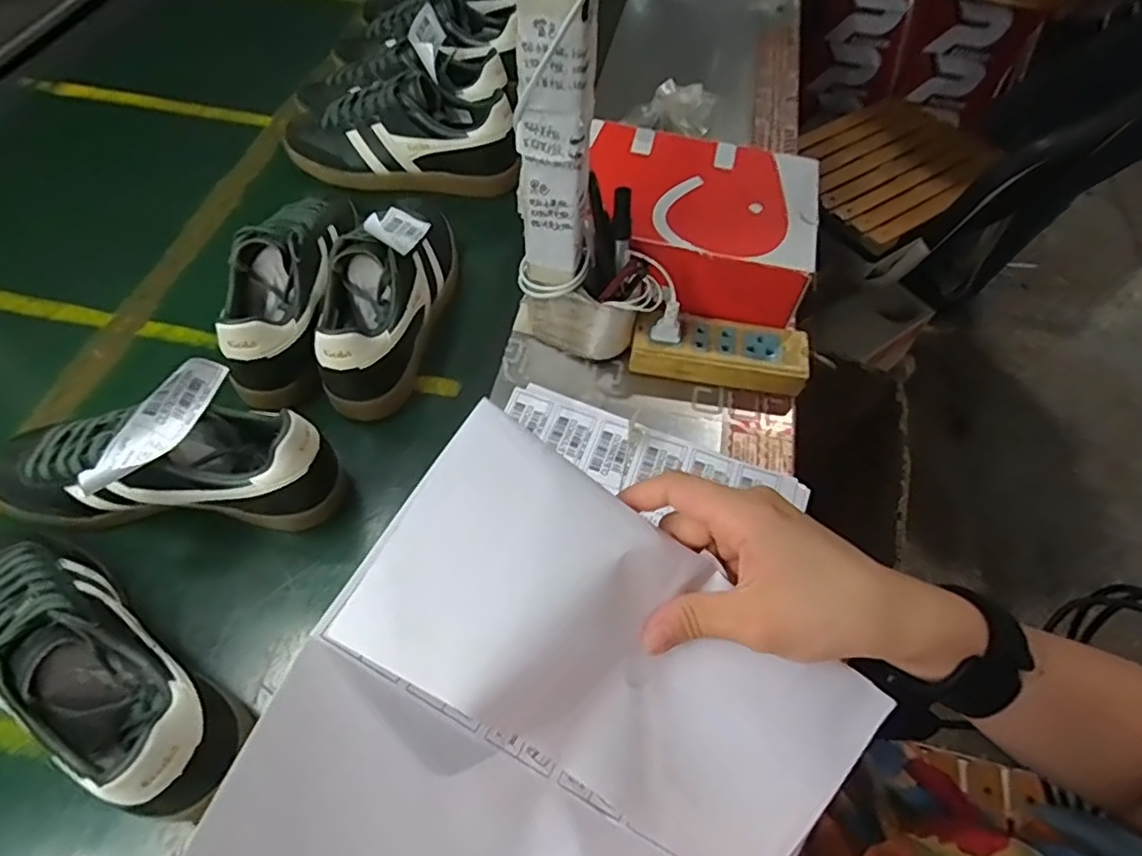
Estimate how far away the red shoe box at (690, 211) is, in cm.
59.0
